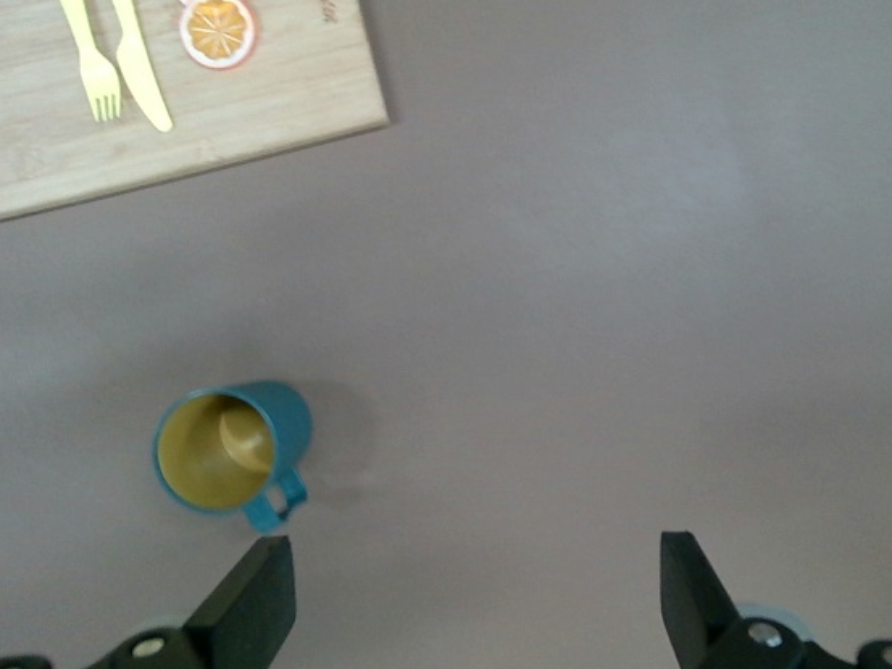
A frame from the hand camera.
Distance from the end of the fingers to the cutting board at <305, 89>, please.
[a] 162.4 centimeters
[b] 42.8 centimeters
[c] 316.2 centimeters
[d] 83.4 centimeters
[b]

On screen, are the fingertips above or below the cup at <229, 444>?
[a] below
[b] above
[a]

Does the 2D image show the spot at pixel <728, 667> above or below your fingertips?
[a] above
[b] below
[b]

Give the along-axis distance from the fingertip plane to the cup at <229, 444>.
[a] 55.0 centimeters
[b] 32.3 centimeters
[b]

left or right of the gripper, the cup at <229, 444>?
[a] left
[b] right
[a]

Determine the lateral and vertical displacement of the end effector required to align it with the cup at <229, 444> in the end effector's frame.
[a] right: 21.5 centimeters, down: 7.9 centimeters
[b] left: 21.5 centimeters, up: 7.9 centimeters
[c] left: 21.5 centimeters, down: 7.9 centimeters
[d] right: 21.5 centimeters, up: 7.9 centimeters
[c]

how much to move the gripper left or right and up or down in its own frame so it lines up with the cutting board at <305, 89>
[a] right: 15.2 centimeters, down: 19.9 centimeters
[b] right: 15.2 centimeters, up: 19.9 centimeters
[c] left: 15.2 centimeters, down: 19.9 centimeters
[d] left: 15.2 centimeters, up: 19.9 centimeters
[d]

